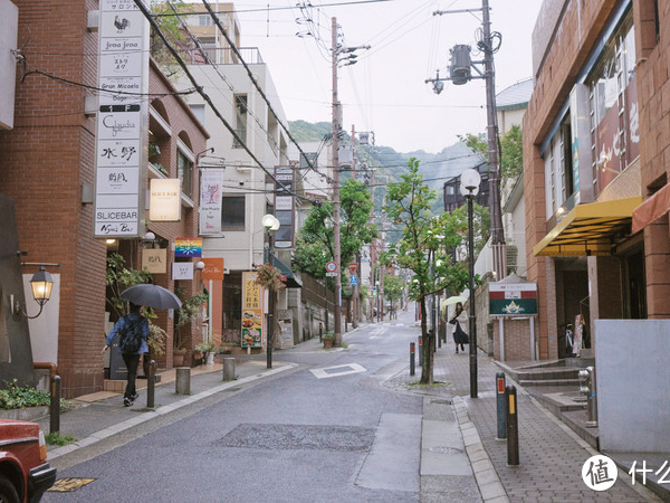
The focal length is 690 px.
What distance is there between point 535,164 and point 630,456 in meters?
15.0

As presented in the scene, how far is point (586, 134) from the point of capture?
16322 millimetres

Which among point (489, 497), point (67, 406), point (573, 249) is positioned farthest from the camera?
point (573, 249)

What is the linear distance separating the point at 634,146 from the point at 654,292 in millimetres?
3476

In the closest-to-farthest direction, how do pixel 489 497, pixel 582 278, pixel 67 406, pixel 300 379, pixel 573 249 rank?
pixel 489 497 → pixel 67 406 → pixel 573 249 → pixel 300 379 → pixel 582 278

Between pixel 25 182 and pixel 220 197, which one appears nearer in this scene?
pixel 25 182

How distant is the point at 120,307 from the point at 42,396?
627cm

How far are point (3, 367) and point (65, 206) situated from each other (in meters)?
3.73

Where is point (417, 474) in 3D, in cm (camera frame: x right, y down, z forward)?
(101, 274, 855)

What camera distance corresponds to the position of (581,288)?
22.1 metres

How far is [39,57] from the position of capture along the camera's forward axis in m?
14.8

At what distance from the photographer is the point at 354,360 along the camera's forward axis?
25.6 metres

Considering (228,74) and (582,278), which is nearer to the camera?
(582,278)

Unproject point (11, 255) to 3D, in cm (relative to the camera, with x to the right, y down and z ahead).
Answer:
(-632, 8, 1346)

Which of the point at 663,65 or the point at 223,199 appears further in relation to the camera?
the point at 223,199

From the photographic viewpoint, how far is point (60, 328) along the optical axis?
14.2 m

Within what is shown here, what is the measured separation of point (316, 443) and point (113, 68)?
8944 mm

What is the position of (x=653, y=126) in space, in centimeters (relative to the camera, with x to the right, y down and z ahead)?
(508, -199, 1114)

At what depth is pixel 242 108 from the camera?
34.2 meters

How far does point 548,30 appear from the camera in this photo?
1998 cm

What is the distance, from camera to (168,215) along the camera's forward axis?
18048 millimetres

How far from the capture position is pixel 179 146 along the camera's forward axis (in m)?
22.7

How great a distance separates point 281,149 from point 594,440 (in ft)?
111
